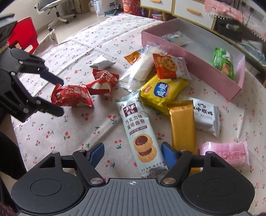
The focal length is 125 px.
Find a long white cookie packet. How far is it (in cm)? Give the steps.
Pixel: (139, 131)
Edges: (128, 140), (153, 131)
Apparent span = sqrt((153 - 128)**2 + (140 - 131)**2) = 27 px
Real span ~ 3.4 cm
Depth = focal length * real span / apparent span = 125 * 3.4 / 27 = 15.7 cm
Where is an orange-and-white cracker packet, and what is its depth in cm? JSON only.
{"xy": [169, 68], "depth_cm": 19.6}
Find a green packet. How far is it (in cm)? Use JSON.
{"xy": [223, 63], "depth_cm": 19.8}
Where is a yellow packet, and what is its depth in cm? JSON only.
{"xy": [163, 94], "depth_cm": 18.4}
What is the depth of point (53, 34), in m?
0.422
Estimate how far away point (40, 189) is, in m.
0.039
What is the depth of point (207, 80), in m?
0.217
